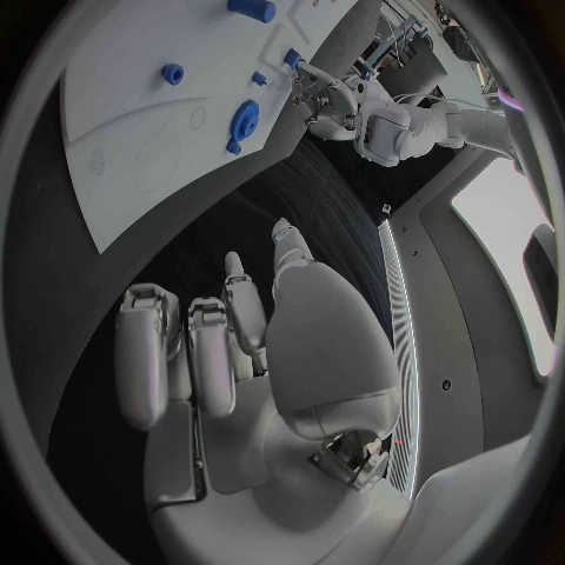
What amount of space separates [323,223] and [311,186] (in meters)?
0.38

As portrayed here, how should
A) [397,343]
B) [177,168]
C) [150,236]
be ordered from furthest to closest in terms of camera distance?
[397,343] → [150,236] → [177,168]

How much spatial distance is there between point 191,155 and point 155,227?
10.3 cm

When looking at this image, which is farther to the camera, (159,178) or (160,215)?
(160,215)

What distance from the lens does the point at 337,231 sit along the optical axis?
1.45m

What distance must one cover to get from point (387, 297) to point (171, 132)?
2.23 m

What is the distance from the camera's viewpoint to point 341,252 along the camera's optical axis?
1360 mm

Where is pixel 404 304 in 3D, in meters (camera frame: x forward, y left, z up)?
(1.454, -1.422, -0.203)

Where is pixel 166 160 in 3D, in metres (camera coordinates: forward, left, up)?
(0.132, 0.125, 0.109)

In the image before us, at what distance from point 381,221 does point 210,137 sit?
344.6cm

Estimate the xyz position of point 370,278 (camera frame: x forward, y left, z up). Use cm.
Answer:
(156.6, -100.3, 3.1)

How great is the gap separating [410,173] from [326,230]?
2226mm

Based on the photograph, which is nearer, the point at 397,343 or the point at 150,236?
the point at 150,236

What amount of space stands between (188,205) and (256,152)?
0.22m

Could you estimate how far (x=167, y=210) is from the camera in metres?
0.20

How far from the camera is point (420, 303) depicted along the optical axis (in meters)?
1.26

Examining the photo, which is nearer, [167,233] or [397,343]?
[167,233]

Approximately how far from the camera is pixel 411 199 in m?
2.16

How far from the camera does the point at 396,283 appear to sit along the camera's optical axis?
67.42 inches

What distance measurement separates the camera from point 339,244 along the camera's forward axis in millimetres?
1386

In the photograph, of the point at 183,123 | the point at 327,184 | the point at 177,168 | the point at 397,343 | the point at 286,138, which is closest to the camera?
the point at 183,123

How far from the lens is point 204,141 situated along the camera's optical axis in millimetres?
168

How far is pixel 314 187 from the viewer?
150.7cm
